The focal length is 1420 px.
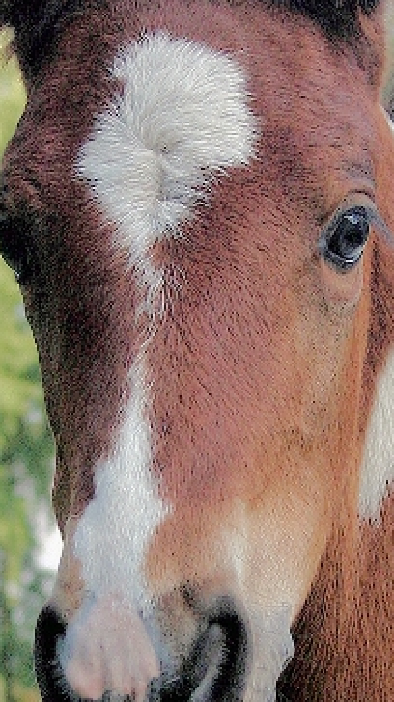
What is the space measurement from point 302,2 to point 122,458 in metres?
1.00

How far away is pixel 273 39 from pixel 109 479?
2.94 ft

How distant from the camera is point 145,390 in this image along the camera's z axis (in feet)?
7.05

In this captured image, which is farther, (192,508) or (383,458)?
(383,458)

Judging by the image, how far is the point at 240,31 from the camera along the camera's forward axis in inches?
98.6

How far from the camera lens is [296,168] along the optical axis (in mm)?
2348

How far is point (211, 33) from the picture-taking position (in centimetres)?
249

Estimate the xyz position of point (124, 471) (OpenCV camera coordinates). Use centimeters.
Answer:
(-11, 18, 208)

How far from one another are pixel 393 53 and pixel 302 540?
4.53 ft

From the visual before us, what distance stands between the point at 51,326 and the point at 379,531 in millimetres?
713

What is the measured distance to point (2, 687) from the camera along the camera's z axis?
83.8 ft

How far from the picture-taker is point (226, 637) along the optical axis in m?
2.04

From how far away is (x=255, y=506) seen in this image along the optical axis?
2.21 metres

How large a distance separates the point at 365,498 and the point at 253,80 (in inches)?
31.2

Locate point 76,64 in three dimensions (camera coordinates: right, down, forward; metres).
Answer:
(-0.22, -0.51, 2.55)

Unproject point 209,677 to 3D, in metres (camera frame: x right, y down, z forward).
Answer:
(0.02, 0.46, 1.98)

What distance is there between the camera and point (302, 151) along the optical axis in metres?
2.37

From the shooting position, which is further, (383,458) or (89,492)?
(383,458)

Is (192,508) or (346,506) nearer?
(192,508)

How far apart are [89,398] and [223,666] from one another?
1.56ft

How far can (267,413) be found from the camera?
2.23 metres
